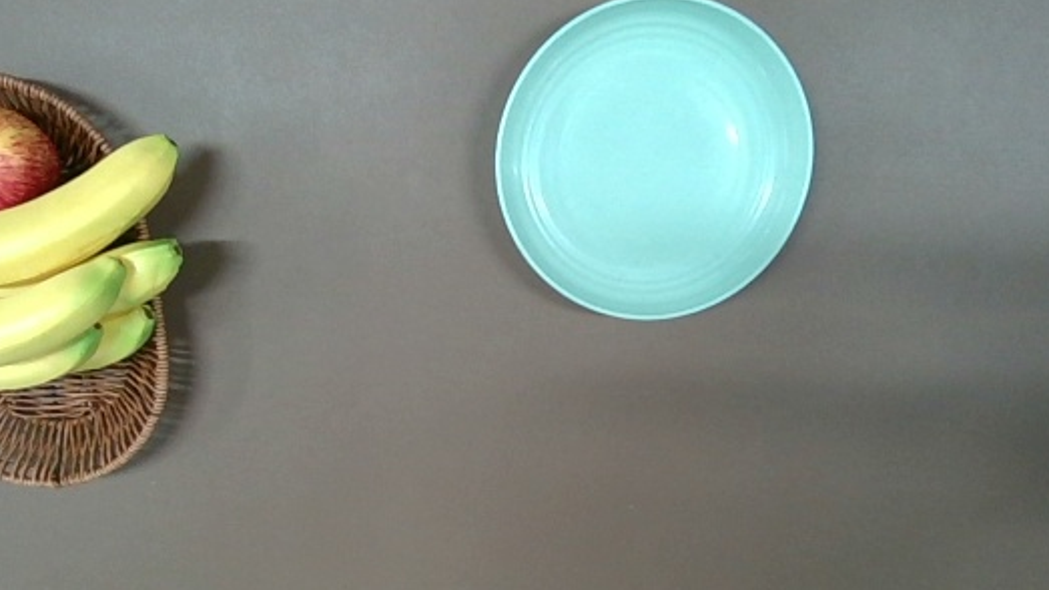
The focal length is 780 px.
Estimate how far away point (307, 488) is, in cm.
58.4
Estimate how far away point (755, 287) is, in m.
0.532
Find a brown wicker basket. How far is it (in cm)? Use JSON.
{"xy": [67, 430], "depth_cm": 56.4}
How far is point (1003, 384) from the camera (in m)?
0.547
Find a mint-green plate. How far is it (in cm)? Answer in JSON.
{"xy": [654, 137], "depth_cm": 50.0}
